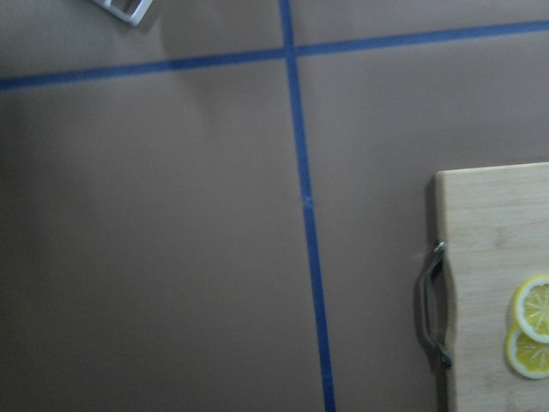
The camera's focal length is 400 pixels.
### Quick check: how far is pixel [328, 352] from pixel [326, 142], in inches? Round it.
Roughly 8 in in a straight line.

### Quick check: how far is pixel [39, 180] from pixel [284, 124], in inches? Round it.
Roughly 9 in in a straight line.

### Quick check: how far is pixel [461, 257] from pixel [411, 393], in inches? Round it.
Roughly 5 in in a straight line.

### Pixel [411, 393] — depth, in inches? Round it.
15 in.

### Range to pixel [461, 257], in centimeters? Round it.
Maybe 36 cm.

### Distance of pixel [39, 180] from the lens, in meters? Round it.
Its depth is about 0.36 m.

